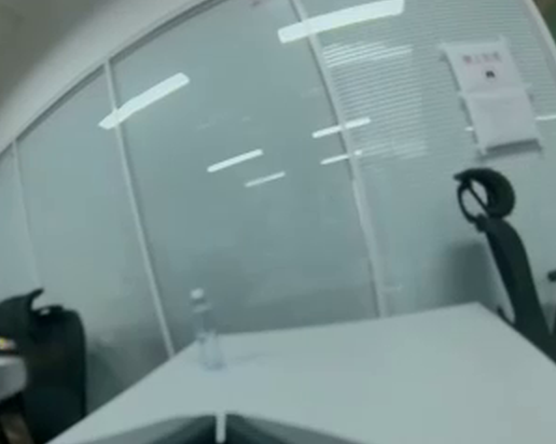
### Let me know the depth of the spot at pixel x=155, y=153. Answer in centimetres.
136 cm.

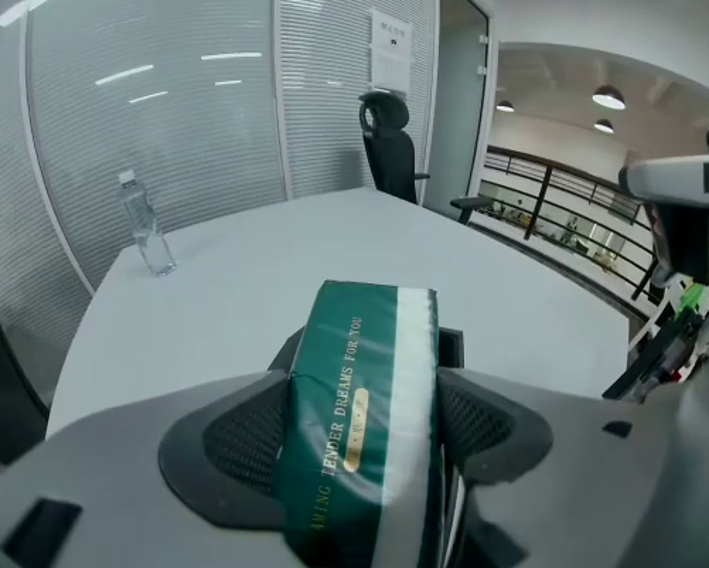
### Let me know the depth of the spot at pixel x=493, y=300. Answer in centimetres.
33 cm.

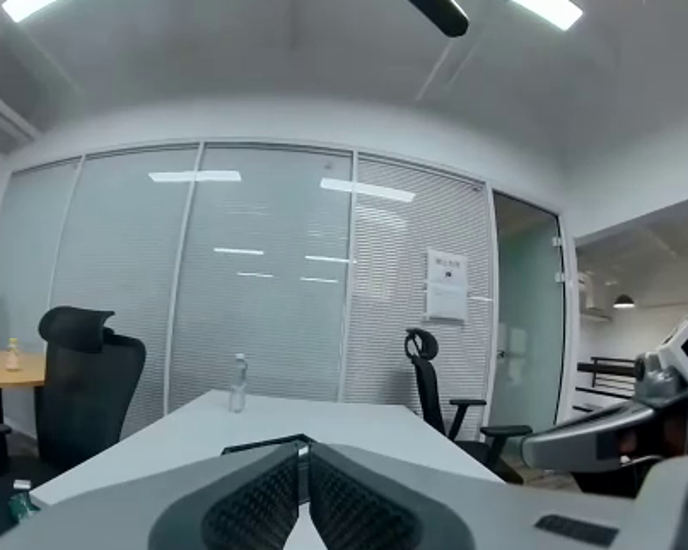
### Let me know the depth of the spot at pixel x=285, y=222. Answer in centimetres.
161 cm.

